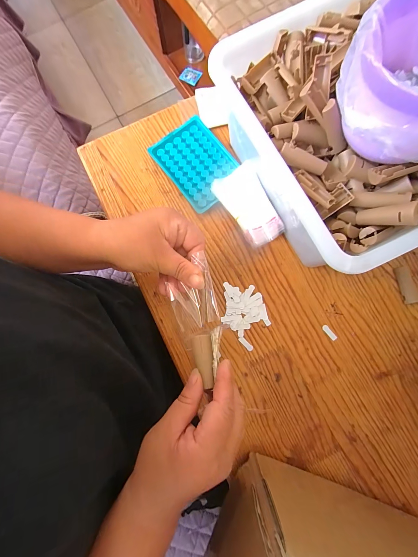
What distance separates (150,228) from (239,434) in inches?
7.75

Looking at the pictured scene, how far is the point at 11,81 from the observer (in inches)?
23.56

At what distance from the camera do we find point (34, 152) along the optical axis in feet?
1.72

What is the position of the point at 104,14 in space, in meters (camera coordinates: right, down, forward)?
(-0.481, -1.206, 1.151)

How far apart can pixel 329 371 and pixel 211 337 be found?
183 millimetres

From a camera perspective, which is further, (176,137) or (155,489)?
(176,137)

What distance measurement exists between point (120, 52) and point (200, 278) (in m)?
1.39

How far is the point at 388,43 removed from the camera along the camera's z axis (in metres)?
0.22

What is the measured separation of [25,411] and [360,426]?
35.9 centimetres

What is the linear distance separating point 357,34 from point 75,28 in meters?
1.58

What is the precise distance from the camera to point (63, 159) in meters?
0.59

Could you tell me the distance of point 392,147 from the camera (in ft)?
0.68

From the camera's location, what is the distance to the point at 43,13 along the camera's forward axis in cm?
114.6

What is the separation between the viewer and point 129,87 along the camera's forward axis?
1.07 metres

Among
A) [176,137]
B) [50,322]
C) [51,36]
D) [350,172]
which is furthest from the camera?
[51,36]

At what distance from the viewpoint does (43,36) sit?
1.15 meters

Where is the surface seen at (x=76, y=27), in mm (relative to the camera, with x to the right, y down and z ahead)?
(-627, -1178, 1176)

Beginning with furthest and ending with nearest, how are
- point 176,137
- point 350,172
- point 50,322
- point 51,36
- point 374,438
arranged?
point 51,36
point 176,137
point 374,438
point 350,172
point 50,322

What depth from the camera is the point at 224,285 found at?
33.8cm

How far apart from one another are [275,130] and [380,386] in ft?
1.09

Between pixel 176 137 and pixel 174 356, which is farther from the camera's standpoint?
pixel 176 137

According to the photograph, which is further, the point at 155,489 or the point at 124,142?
the point at 124,142

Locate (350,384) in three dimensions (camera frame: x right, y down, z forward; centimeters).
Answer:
(18.0, 13.7, 30.9)
